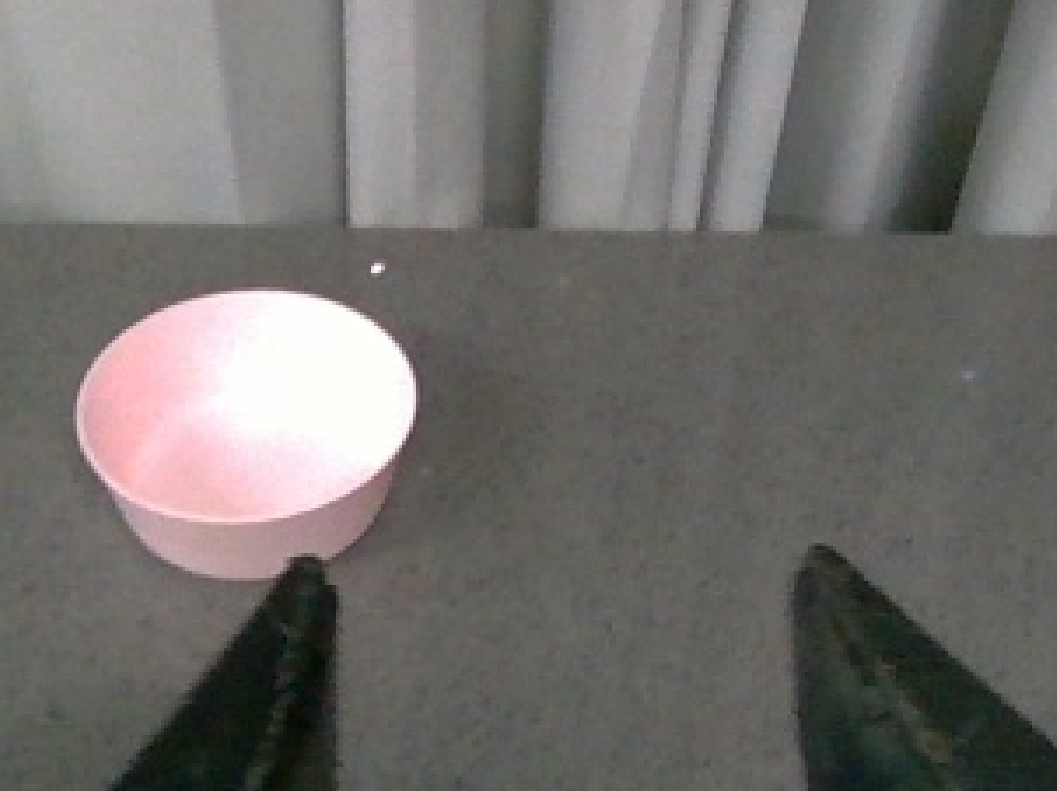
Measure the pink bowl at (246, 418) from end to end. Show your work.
Physical size ≈ 11.4 cm
Endpoints: (78, 435), (404, 435)
Apparent size = 404 - 78 = 326 px
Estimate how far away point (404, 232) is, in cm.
66.7
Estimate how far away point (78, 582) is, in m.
0.484
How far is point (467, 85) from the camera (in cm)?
62.6
